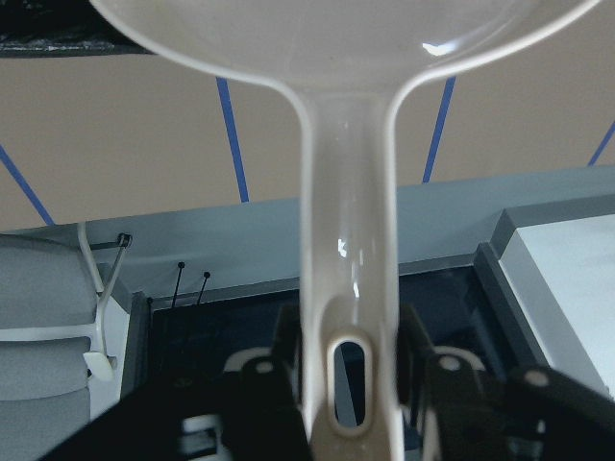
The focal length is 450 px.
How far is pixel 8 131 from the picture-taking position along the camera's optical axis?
0.434 meters

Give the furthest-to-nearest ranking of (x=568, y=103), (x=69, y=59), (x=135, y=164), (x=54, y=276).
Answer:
(x=54, y=276) → (x=568, y=103) → (x=135, y=164) → (x=69, y=59)

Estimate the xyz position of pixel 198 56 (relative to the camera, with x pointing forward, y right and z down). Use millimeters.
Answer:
(157, -41, -60)

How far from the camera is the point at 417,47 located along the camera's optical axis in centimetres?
17.5

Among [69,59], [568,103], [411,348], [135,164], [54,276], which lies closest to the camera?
[411,348]

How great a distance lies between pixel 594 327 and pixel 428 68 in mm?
1724

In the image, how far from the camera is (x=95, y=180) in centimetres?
49.7

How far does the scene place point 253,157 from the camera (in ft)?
1.673

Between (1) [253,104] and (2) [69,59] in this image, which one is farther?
(1) [253,104]

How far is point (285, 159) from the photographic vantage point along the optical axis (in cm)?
52.0

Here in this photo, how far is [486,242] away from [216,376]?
2067mm

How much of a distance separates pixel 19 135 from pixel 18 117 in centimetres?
2.2

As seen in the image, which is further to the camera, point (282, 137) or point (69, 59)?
point (282, 137)

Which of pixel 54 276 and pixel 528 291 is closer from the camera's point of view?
pixel 54 276

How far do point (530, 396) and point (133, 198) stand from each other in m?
0.504

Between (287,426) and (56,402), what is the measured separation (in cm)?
138.6

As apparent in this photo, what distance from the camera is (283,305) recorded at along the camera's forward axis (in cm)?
14.8

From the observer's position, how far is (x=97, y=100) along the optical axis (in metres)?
0.425

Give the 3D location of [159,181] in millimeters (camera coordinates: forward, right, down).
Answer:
(514, -178, -53)

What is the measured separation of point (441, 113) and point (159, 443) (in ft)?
1.576

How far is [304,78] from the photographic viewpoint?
16.2cm

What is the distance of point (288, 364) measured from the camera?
0.370 ft

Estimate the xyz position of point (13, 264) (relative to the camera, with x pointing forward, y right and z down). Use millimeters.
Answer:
(1065, -716, 87)
